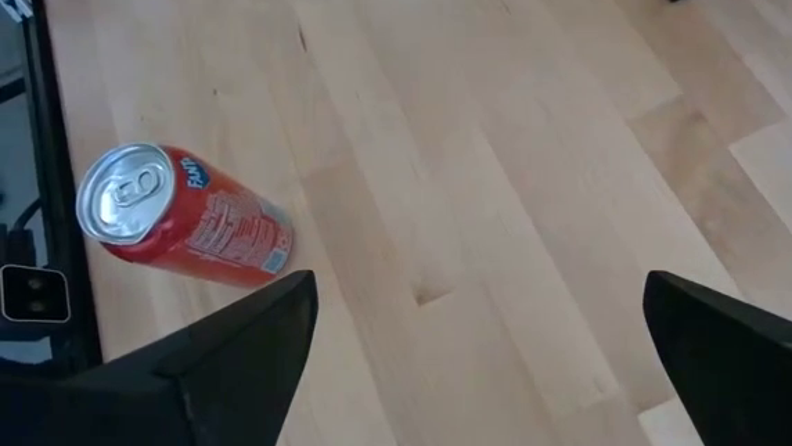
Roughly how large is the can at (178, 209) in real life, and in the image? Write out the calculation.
Real size ~ 12.5 cm
Endpoints: (79, 187), (292, 236)
Size in the image = sqrt((292 - 79)**2 + (236 - 187)**2) = 219 px
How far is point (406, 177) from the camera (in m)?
0.336
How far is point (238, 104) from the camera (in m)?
0.381
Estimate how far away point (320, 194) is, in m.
0.343
